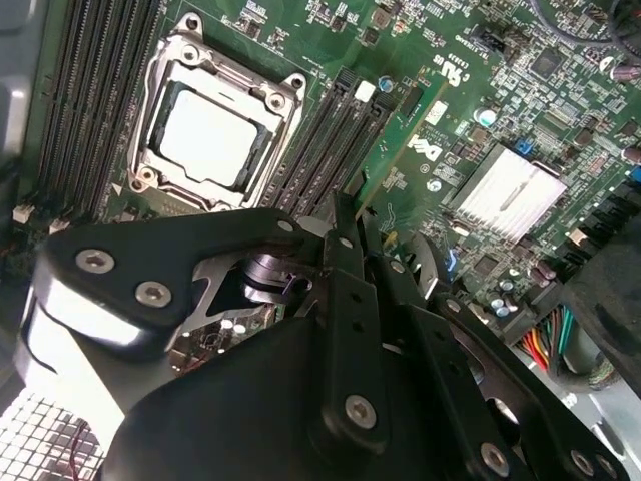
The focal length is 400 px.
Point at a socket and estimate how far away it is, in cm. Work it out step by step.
Pixel: (211, 125)
Edge pixels: (145, 93), (280, 162)
Apparent size = √((280 - 145)² + (162 - 93)²) = 152 px
Real size ≈ 7.6 cm
Depth = focal length · real size / apparent size = 400 · 7.6 / 152 = 20.0 cm
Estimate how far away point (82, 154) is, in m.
0.217
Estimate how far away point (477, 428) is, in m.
0.071
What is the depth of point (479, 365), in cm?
10.8
